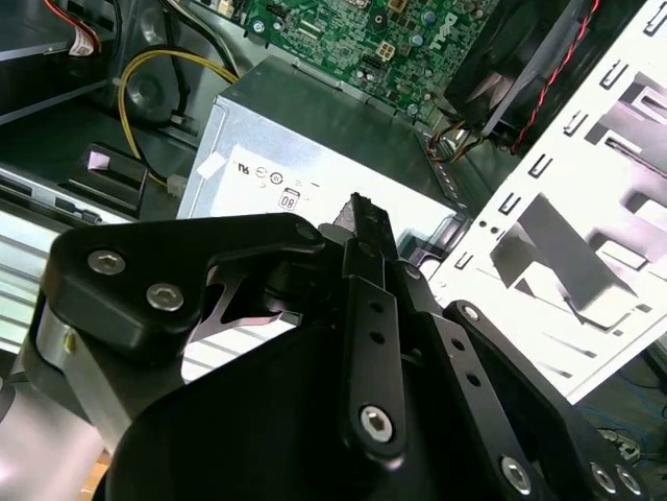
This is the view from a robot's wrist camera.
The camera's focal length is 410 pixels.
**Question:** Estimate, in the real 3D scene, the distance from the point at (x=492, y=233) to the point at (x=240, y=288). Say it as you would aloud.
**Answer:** Fifteen centimetres

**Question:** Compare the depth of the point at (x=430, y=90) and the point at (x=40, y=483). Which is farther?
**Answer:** The point at (x=40, y=483)

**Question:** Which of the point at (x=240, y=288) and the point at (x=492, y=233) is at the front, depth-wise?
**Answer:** The point at (x=240, y=288)

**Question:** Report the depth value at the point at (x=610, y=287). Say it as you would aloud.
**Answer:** Twenty-five centimetres

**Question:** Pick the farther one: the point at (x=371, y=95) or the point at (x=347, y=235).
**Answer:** The point at (x=371, y=95)

